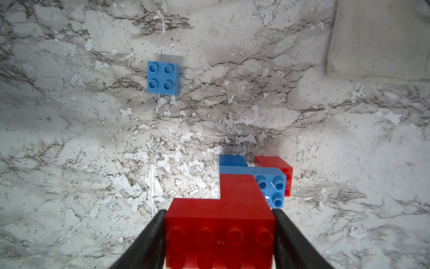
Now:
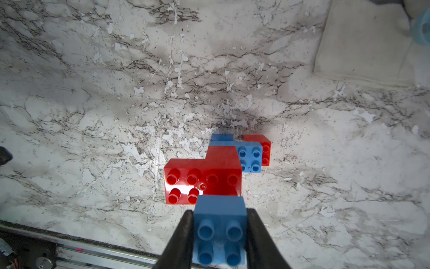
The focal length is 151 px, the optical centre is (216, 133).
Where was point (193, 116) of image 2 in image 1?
[192, 135]
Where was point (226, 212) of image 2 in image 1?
moved
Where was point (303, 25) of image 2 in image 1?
[309, 22]
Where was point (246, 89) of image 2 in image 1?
[250, 99]
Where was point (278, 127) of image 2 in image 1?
[292, 139]
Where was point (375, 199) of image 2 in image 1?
[413, 212]
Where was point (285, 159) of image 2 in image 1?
[303, 176]
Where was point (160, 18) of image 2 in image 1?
[145, 28]
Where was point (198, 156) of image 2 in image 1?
[201, 182]
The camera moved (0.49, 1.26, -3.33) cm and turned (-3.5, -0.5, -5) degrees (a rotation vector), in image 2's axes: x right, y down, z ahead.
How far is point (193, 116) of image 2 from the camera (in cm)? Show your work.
In image 1: (192, 135)
Lens distortion: small
With the camera's turn undone = (192, 135) rotated by (3.5, 0.5, 5) degrees = (194, 124)
Disparity in y = 124 - 116 = 8 px, too small to triangulate
Depth ≈ 22.9 cm
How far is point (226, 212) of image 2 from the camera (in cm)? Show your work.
In image 1: it moved, so can't triangulate
Depth ≈ 8.6 cm
